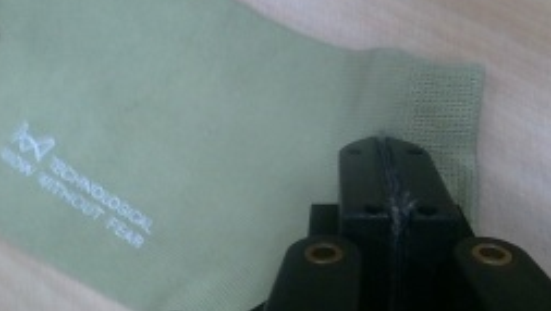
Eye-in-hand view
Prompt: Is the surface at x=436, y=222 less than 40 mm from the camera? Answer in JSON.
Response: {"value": false}

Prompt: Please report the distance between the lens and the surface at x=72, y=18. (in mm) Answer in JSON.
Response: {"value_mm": 132}

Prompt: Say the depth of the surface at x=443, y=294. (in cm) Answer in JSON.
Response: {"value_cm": 7.4}

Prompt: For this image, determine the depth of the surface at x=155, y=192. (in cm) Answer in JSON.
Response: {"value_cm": 12.0}

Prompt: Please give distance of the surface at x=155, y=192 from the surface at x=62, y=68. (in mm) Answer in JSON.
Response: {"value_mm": 42}

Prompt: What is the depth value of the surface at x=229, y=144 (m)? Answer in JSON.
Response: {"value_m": 0.120}

